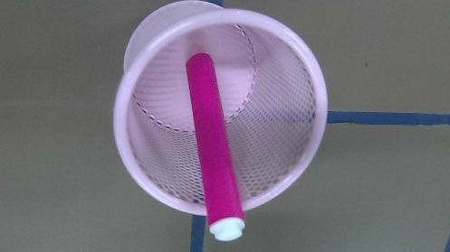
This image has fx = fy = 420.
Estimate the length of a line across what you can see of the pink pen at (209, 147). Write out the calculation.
Actual size ≈ 1.2 cm
Endpoints: (198, 149), (228, 145)
Apparent size = sqrt((228 - 198)^2 + (149 - 145)^2) = 30 px
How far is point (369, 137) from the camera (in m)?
0.32
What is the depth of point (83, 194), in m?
0.28
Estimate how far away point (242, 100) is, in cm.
26.4
